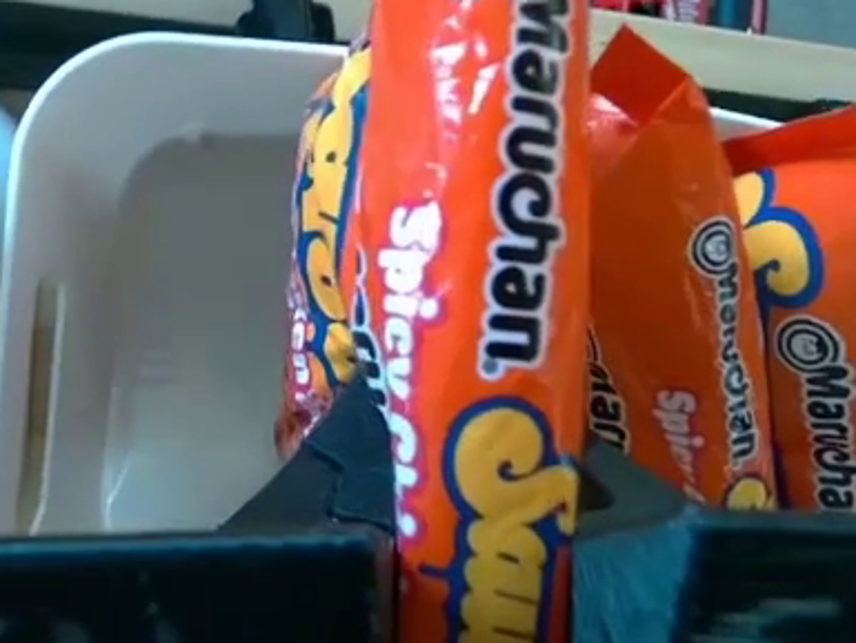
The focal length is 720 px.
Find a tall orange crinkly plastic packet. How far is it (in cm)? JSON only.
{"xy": [474, 179], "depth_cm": 6.1}
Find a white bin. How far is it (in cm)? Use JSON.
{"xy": [134, 397], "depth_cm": 25.1}
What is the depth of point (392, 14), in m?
0.069
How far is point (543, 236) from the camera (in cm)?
6.0
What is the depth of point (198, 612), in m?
0.036
